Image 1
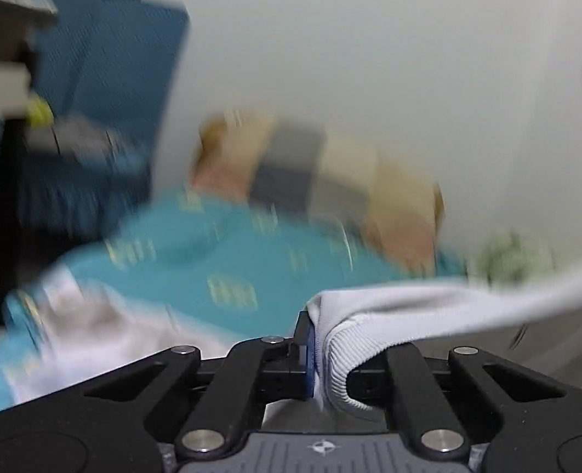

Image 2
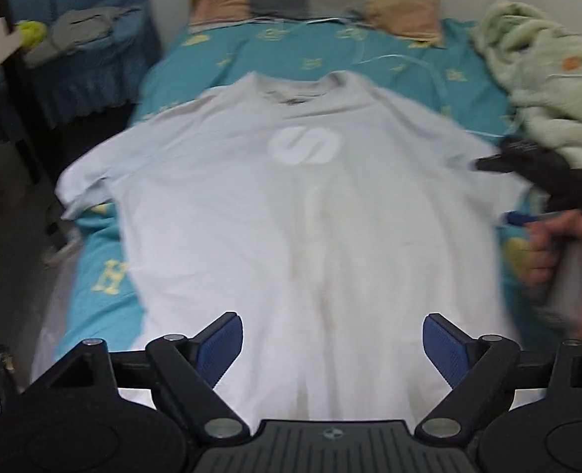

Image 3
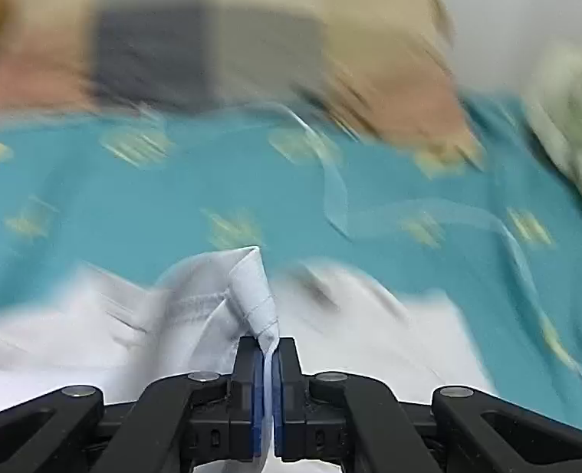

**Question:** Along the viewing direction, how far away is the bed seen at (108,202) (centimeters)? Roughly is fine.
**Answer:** approx. 51 centimetres

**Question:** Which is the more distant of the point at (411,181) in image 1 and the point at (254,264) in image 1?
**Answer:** the point at (411,181) in image 1

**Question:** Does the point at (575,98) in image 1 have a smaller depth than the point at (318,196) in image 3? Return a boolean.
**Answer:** false

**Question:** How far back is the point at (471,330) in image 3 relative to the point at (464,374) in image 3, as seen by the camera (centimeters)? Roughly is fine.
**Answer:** approx. 10 centimetres

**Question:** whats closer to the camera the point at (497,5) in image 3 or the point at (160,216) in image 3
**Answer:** the point at (160,216) in image 3

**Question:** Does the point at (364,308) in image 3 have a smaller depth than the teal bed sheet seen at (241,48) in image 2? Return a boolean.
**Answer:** true

